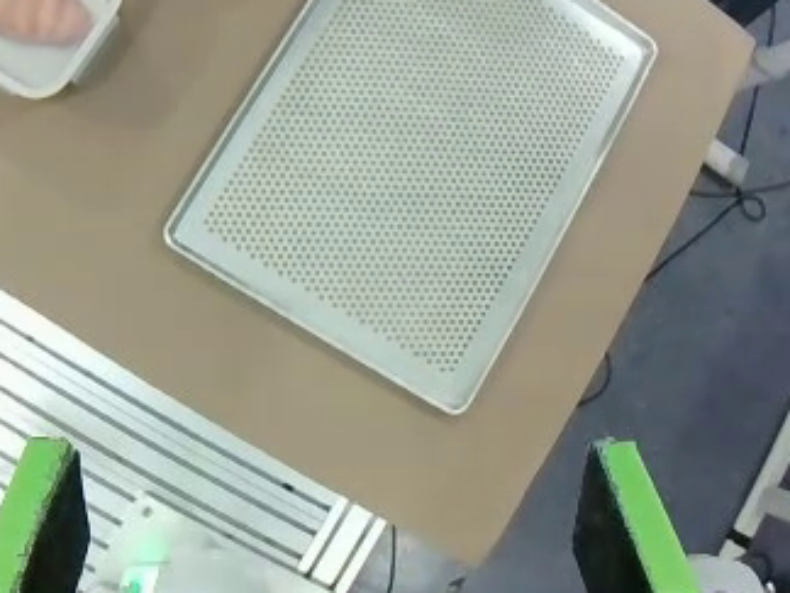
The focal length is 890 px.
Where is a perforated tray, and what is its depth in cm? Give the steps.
Location: (396, 179)
Edges: (276, 55), (561, 230)
Span in pixels = sqrt((561 - 276)^2 + (230 - 55)^2) = 334 px
Real span: about 30.1 cm
Distance = focal length * real span / span in pixels = 890 * 30.1 / 334 = 80.2 cm
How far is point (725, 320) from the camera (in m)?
1.74
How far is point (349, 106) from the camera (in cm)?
77.7
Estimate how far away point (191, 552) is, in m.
0.85
